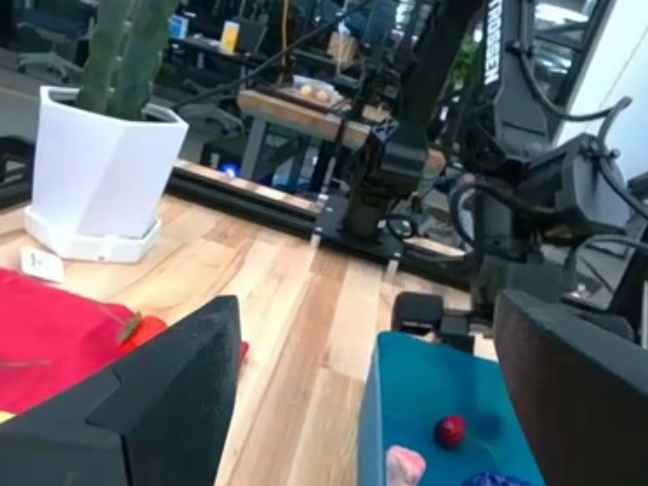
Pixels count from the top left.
Distance of the cherry @ column 452, row 424 from the gripper fingertips? In centimetres, please. Format: JSON

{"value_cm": 35.3}

How far are you from the white pot @ column 105, row 158? Measure from the fingertips. In centimetres, please. Format: JSON

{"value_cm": 44.3}

